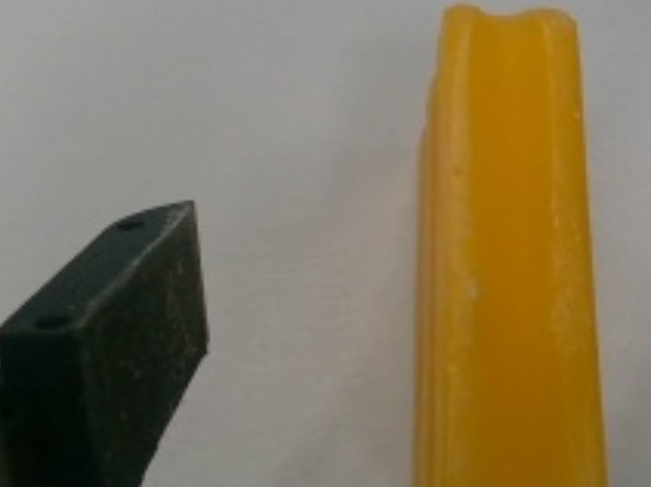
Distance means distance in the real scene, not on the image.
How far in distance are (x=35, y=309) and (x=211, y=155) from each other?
131 mm

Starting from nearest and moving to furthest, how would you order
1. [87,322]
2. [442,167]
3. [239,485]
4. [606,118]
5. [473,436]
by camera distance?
[87,322], [473,436], [442,167], [239,485], [606,118]

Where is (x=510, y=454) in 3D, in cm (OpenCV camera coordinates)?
(3.2, 3.6, 11.0)

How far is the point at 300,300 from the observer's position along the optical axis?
0.190 metres

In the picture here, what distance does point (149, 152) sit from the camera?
0.674 feet

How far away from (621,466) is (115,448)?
14.2 centimetres

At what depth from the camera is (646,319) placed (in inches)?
7.14

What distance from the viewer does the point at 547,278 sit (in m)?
0.120

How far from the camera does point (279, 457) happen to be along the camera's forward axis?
0.177 metres

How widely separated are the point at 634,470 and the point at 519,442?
8.1cm

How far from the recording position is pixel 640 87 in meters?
0.203

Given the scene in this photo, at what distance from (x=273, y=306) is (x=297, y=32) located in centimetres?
8.9

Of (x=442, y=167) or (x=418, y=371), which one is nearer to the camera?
(x=442, y=167)

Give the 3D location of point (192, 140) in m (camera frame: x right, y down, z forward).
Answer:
(-0.039, -0.031, 0.206)

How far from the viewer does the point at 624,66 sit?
20.6 cm

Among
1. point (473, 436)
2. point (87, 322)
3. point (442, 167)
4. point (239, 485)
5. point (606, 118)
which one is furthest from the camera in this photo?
point (606, 118)

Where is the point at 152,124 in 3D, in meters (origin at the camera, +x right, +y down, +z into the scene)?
(-0.051, -0.036, 0.208)

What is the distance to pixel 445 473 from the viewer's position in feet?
0.364

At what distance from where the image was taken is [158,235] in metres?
0.096

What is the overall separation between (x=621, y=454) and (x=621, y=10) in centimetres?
14.1

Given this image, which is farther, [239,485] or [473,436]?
[239,485]

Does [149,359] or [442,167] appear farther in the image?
[442,167]

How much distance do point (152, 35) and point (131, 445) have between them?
0.540 ft
